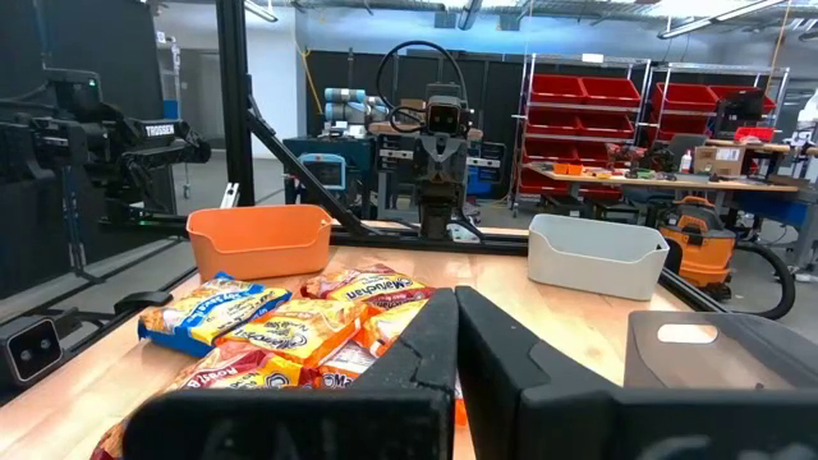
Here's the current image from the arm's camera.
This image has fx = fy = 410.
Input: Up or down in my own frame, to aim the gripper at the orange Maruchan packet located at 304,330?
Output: The gripper should go down.
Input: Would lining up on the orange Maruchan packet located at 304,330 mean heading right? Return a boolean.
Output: False
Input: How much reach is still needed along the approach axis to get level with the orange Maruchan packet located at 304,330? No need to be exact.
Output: 24cm in the pointing direction.
